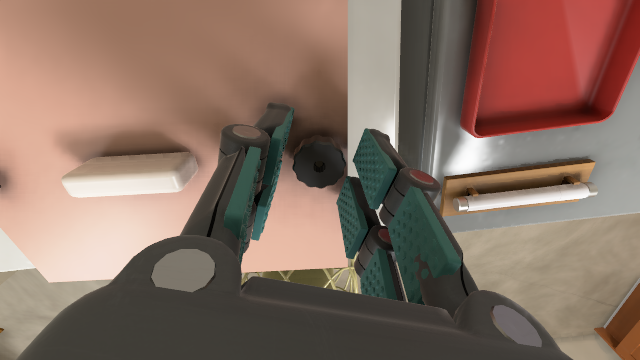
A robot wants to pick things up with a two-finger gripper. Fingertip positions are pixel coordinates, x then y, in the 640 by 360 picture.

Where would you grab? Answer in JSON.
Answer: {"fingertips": [[127, 127], [157, 199]]}

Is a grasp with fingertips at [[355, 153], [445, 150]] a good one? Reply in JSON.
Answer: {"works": false, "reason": "misses"}

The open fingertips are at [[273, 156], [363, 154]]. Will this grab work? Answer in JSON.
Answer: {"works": true}

